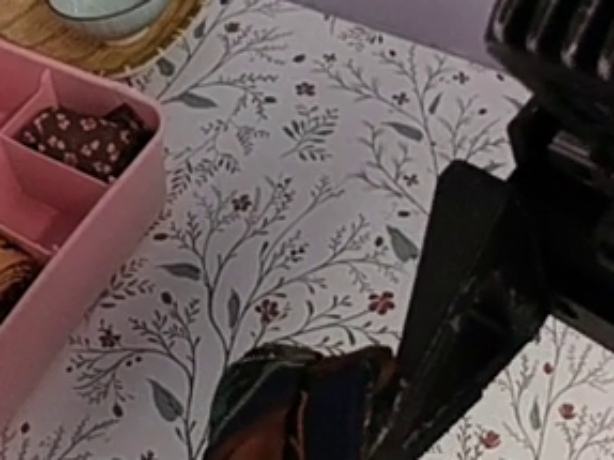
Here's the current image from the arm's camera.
The straight-line distance between the surface at (604,5) and the surface at (559,129) is 0.086 meters.
Between the surface at (298,388) and the surface at (394,336), the one closer to the camera is the surface at (298,388).
In this photo, of the surface at (300,319) and the surface at (559,129), the more distant one is the surface at (300,319).
